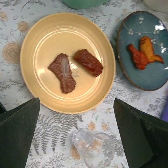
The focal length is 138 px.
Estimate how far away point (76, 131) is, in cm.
29.4
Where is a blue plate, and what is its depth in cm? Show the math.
Pixel: (133, 35)
Opposite edges: (131, 13), (159, 88)
Size in the image = sqrt((159 - 131)^2 + (88 - 13)^2) = 80 px
Actual size: about 20.9 cm
Distance from the camera = focal length * actual size / size in the image = 138 * 20.9 / 80 = 36.1 cm
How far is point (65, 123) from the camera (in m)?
0.29
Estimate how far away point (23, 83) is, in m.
0.26
